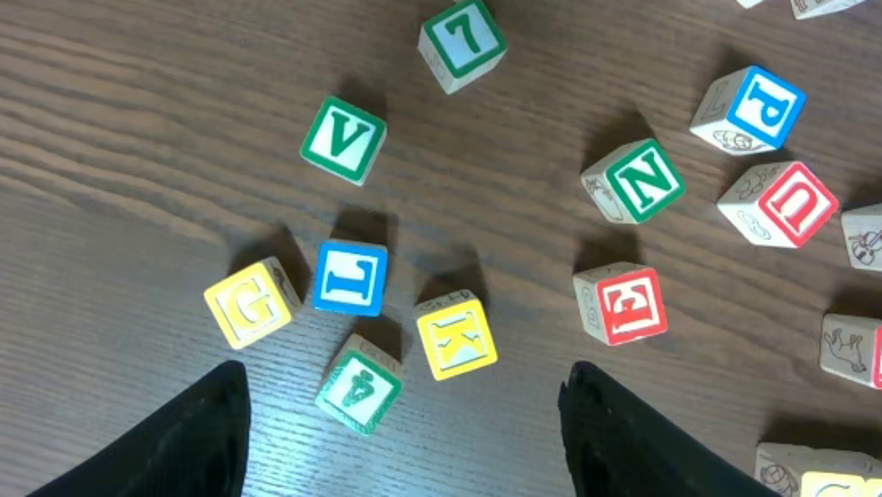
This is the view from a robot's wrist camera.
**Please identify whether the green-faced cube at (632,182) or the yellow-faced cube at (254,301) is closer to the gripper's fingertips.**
the yellow-faced cube

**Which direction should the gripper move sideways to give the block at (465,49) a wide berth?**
left

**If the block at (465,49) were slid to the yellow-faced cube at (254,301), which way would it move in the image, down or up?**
down

